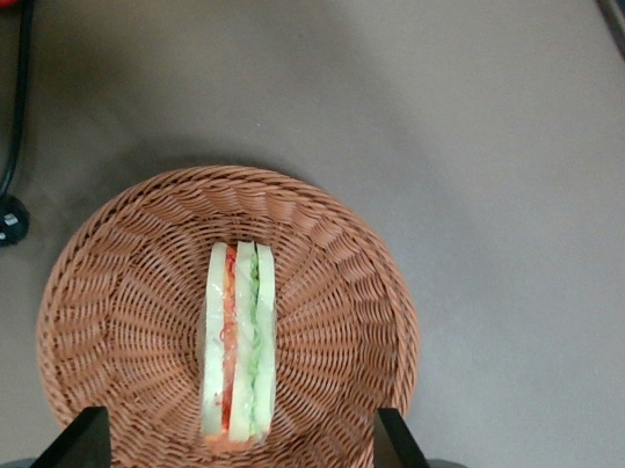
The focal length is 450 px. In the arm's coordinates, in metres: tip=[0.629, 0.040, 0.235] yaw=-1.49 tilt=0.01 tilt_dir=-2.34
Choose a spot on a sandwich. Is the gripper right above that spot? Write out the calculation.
Sandwich: pixel (239, 344)
Where the gripper would land: (259, 304)
Offset right in the image ≈ -0.013 m
Offset up in the image ≈ -0.021 m
Image right, in the arm's axes = (cos(yaw), sin(yaw)) = (cos(-1.49), sin(-1.49)) = (0.081, -0.997)
Image up, in the arm's axes = (-sin(yaw), cos(yaw)) = (0.997, 0.081)
Move = offset right × image right + offset up × image up = -0.013 × (0.081, -0.997) + (-0.021) × (0.997, 0.081) = (-0.022, 0.011) m
Goal = tip + move = (0.629, 0.040) + (-0.022, 0.011) = (0.607, 0.051) m
Length of the move = √((-0.022)² + 0.011²) = 0.025 m
Lined up (within 0.02 m)? 0.025 ≥ 0.02, so no
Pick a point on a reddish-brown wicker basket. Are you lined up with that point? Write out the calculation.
Reddish-brown wicker basket: pixel (126, 300)
Where the gripper would land: (259, 304)
Offset right in the image ≈ -0.114 m
Offset up in the image ≈ -0.010 m
Image right, in the arm's axes = (cos(yaw), sin(yaw)) = (cos(-1.49), sin(-1.49)) = (0.081, -0.997)
Image up, in the arm's axes = (-sin(yaw), cos(yaw)) = (0.997, 0.081)
Move = offset right × image right + offset up × image up = -0.114 × (0.081, -0.997) + (-0.010) × (0.997, 0.081) = (-0.019, 0.113) m
Goal = tip + move = (0.629, 0.040) + (-0.019, 0.113) = (0.610, 0.153) m
Length of the move = √((-0.019)² + 0.113²) = 0.115 m
Lined up (within 0.02 m)? 0.115 ≥ 0.02, so no
